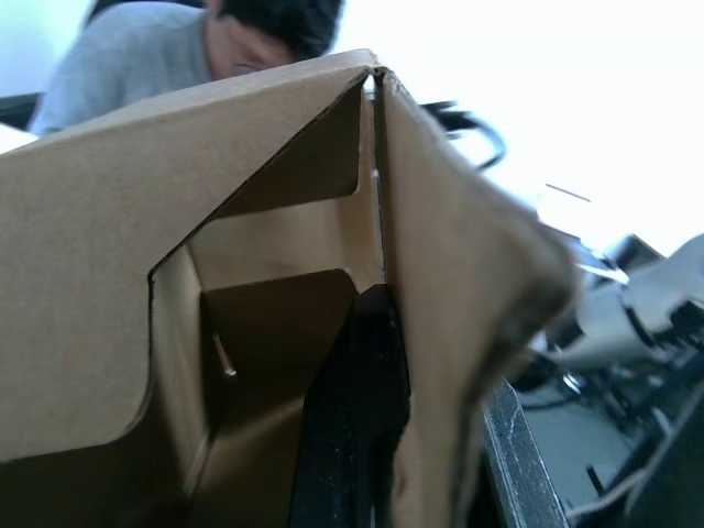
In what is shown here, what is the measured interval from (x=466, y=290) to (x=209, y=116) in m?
0.041

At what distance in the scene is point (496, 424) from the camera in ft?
0.204

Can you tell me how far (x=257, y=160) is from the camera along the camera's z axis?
0.182ft

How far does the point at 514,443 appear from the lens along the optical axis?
6.1 centimetres

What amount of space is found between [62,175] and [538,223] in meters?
0.060

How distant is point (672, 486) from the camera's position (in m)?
0.315

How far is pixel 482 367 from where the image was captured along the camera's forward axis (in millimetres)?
51

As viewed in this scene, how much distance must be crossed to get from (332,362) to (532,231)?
3.6 centimetres

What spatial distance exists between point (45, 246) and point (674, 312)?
0.377m

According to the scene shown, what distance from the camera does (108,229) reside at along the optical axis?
2.17 inches

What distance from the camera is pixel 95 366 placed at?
0.055m

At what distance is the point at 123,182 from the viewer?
0.183 feet

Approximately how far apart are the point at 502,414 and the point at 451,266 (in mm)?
23

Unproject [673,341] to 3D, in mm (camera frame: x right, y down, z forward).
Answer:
(237, 58, 315)

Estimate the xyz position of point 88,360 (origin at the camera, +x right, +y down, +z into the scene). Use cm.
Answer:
(-3.4, 1.2, 5.5)

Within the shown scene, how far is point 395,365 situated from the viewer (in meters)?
0.065

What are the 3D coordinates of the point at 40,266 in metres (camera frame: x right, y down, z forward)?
(-0.040, 0.000, 0.055)

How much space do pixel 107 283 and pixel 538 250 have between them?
2.02 inches
